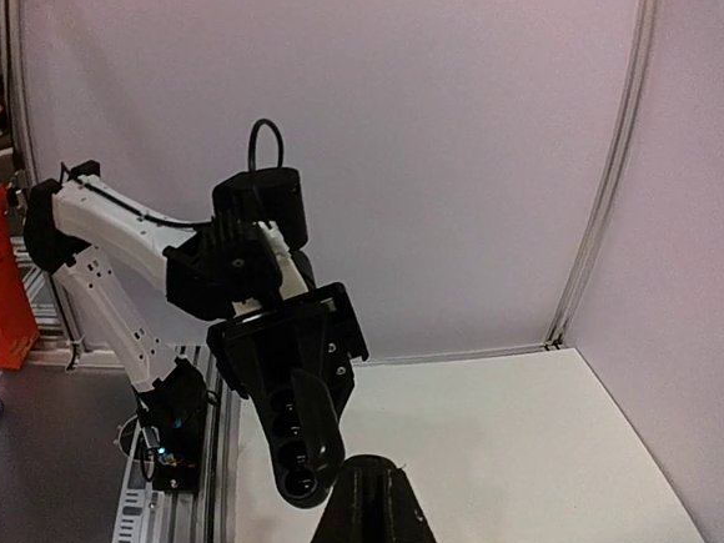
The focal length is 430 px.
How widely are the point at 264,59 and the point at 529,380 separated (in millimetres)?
722

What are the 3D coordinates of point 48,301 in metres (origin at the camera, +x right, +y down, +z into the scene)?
(-0.745, 0.073, 0.822)

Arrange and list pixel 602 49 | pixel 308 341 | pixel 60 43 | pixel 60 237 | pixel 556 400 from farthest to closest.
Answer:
pixel 556 400 → pixel 602 49 → pixel 60 43 → pixel 60 237 → pixel 308 341

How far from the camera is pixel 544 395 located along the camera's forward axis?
73.0 cm

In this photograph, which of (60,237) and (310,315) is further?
(60,237)

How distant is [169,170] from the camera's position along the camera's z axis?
1.943ft

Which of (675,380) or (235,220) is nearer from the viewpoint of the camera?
(235,220)

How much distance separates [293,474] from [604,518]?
584mm

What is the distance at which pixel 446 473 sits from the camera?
1.908ft

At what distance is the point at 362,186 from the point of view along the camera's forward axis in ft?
2.175

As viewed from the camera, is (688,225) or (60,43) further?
(688,225)

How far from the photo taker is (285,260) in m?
0.276

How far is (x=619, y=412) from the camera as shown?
2.254 feet

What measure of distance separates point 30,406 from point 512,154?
95.8 centimetres

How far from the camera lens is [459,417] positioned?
682 mm

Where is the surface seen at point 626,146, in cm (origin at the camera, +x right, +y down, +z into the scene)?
(49.3, -23.3, 66.8)

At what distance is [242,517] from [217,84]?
1.965 feet

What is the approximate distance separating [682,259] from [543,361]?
0.359 m

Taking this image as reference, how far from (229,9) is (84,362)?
66.8 cm

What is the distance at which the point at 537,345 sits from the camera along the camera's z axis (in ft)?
3.018

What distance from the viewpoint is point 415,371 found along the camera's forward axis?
775 millimetres

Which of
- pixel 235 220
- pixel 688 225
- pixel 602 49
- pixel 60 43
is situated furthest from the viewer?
pixel 602 49

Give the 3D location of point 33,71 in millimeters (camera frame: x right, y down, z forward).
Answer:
(-500, -300, 462)
